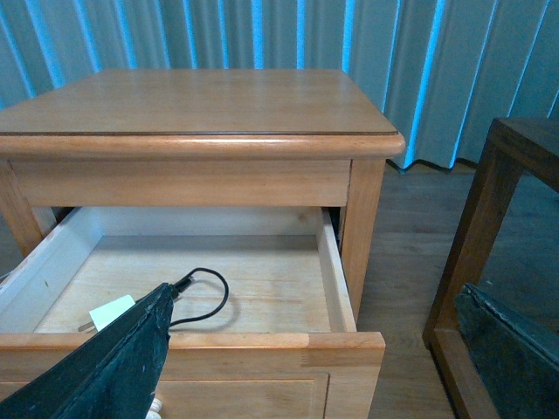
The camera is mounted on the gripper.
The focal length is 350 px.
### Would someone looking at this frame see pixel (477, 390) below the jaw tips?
yes

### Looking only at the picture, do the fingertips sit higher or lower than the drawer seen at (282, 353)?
higher

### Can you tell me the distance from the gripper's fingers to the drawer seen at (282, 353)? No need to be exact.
17 cm

